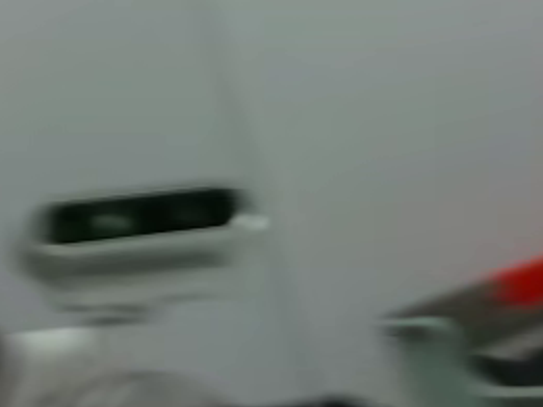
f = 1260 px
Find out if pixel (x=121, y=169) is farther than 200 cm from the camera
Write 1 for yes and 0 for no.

0

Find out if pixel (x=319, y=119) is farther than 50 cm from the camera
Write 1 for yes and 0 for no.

1

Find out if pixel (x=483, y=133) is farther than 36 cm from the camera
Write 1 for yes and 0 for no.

1

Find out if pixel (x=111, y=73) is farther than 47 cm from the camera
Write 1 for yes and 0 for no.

1

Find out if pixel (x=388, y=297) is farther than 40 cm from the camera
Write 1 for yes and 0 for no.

1

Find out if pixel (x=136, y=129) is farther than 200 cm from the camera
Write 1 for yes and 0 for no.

0

